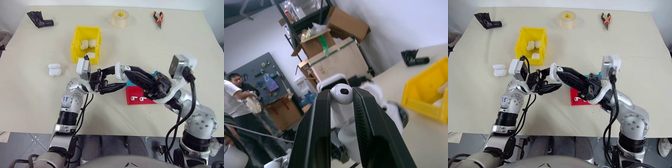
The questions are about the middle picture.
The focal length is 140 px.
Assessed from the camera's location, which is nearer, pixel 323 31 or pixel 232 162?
pixel 232 162

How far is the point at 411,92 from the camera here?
0.368 meters

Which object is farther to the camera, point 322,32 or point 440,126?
point 322,32

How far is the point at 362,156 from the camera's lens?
70mm

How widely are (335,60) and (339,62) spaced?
3.4 centimetres

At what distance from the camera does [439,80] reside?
391mm

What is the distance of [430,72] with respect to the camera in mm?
381

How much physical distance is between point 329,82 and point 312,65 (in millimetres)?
845

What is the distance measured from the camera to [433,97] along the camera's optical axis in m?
0.383

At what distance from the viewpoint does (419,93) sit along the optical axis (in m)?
0.375

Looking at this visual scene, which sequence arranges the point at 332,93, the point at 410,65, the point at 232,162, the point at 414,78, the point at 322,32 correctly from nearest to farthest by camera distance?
the point at 332,93, the point at 232,162, the point at 414,78, the point at 410,65, the point at 322,32

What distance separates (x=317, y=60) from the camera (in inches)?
40.00

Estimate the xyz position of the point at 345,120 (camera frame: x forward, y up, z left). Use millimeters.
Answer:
(114, -30, -9)

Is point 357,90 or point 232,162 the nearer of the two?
point 357,90

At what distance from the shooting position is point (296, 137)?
0.201 ft

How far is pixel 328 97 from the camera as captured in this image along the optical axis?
3.25 inches

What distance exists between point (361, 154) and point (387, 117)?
24 mm

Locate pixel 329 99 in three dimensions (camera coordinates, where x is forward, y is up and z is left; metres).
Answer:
(0.081, -0.009, 0.003)

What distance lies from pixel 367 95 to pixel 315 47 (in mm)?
989

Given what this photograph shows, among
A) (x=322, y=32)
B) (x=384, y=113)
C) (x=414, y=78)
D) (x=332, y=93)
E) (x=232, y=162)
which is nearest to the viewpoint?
(x=384, y=113)

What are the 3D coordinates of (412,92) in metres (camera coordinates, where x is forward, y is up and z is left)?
(0.368, -0.022, -0.207)

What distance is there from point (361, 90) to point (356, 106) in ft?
0.041

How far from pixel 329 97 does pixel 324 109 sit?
0.49 inches
